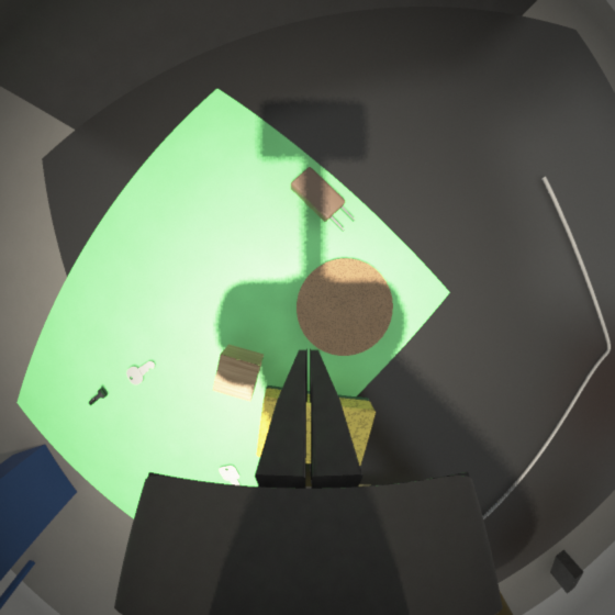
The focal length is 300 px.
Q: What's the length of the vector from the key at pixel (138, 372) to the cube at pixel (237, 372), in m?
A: About 0.11 m.
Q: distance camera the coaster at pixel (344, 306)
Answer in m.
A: About 0.25 m.
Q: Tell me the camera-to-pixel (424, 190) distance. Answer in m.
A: About 0.25 m.
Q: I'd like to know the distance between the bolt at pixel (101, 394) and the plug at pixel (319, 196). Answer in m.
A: About 0.29 m.
